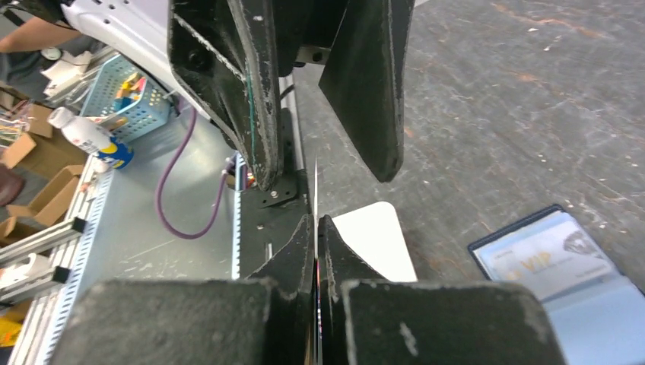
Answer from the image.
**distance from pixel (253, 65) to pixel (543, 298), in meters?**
0.332 m

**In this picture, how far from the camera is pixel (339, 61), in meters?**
0.152 m

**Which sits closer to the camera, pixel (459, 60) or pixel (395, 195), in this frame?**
pixel (395, 195)

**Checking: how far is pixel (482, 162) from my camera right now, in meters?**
0.403 m

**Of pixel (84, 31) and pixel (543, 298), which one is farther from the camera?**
pixel (84, 31)

